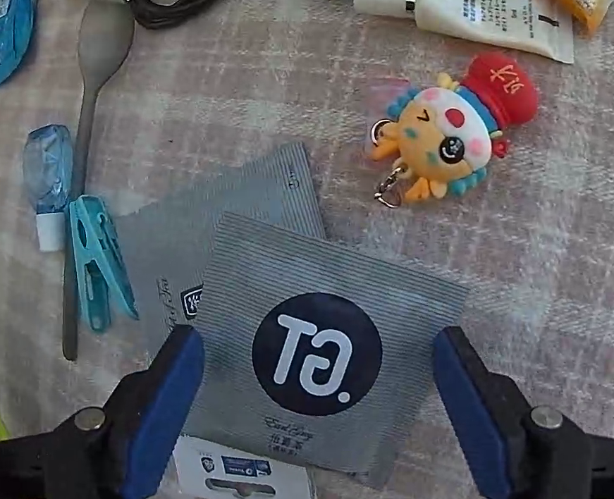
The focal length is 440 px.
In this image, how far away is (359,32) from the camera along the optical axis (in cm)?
12.5

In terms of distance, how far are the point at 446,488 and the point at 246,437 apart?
69 mm

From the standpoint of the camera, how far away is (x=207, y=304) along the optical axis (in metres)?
0.13

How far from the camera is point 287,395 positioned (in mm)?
129

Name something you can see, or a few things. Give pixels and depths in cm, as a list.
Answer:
- teal clothespin (96, 263): 15.6 cm
- cartoon keychain (450, 133): 9.9 cm
- grey tea sachet (326, 349): 12.4 cm
- spoon (96, 59): 15.3 cm

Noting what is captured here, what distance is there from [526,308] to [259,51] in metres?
0.12

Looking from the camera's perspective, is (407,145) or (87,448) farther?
(407,145)

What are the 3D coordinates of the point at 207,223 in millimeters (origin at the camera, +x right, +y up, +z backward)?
(-33, 8, -140)

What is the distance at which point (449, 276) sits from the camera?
4.72 inches

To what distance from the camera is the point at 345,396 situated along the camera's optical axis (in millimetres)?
125

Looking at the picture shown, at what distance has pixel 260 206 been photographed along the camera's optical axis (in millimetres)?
134

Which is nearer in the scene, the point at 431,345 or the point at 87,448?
the point at 87,448

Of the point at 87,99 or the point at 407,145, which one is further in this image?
the point at 87,99

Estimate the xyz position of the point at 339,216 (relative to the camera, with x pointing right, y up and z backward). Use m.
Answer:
(0.010, 0.010, -0.130)

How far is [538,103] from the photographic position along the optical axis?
0.10 meters

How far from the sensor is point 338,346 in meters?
0.12

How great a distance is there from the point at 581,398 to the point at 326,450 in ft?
0.27
